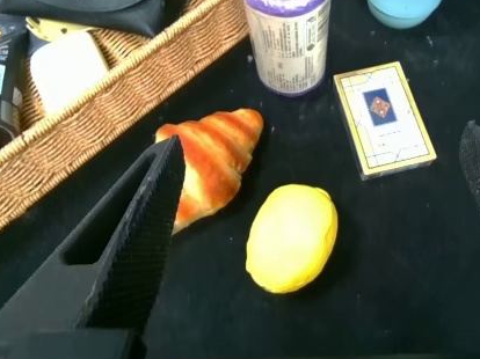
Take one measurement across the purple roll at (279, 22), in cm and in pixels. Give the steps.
Actual size ≈ 5.9 cm
Edge pixels: (248, 22), (328, 22)
Size in the image = 328 - 248 = 80 px
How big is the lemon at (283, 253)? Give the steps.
Actual size ≈ 7.7 cm
Edge pixels: (266, 289), (316, 188)
Size in the image = sqrt((316 - 266)^2 + (289 - 188)^2) = 113 px
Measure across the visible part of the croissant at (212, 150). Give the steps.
Actual size ≈ 7.5 cm
Edge pixels: (206, 117), (224, 206)
Size in the image = sqrt((224 - 206)^2 + (206 - 117)^2) = 91 px
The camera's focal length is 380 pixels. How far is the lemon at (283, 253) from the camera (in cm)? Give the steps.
Depth = focal length * actual size / size in the image = 380 * 7.7 / 113 = 25.9 cm
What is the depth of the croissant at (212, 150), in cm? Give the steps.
Depth = focal length * actual size / size in the image = 380 * 7.5 / 91 = 31.3 cm
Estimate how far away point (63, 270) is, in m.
0.073
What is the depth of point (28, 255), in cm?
30.8
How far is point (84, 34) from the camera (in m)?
0.353
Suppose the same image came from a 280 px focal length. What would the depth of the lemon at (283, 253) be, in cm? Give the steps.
Depth = focal length * actual size / size in the image = 280 * 7.7 / 113 = 19.1 cm
